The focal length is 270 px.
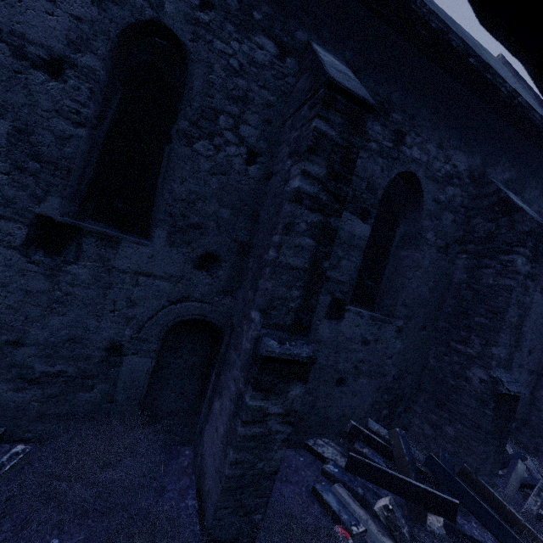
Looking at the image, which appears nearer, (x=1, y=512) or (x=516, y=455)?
(x=1, y=512)

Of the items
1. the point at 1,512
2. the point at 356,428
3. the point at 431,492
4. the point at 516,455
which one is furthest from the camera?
the point at 516,455

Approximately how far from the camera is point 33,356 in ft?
10.8

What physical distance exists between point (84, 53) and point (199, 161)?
1628mm

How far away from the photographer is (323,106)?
9.53 ft

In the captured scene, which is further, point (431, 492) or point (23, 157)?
point (431, 492)

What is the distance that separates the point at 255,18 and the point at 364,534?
6.90 metres

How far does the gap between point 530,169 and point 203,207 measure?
7.23 m

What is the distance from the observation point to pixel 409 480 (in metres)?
4.00

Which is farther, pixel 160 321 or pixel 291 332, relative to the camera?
pixel 160 321

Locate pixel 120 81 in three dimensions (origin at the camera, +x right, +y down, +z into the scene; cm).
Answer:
(-193, -244, 349)

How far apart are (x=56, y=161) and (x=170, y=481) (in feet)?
13.5

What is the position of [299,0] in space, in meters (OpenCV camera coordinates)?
(0.40, -3.81, 3.82)

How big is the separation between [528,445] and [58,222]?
1116 centimetres

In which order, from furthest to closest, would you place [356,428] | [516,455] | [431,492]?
1. [516,455]
2. [356,428]
3. [431,492]

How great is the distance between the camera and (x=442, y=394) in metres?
5.17

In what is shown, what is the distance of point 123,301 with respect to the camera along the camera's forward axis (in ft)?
11.6

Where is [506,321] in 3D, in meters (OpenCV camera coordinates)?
(4.02, 0.86, 4.64)

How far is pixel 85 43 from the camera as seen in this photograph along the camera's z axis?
10.0 ft

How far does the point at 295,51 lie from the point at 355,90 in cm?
158

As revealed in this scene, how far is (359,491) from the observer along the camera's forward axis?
159 inches

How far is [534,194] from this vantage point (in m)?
6.21

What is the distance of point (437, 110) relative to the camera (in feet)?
16.1
